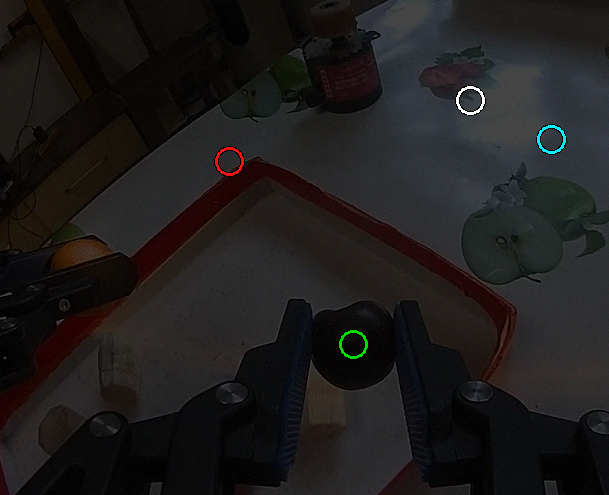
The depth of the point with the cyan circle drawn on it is 25.3 cm.
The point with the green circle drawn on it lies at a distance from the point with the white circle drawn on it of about 26.4 cm.
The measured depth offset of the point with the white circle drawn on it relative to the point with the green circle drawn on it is 18.6 cm.
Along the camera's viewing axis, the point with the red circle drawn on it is 34.8 cm out.
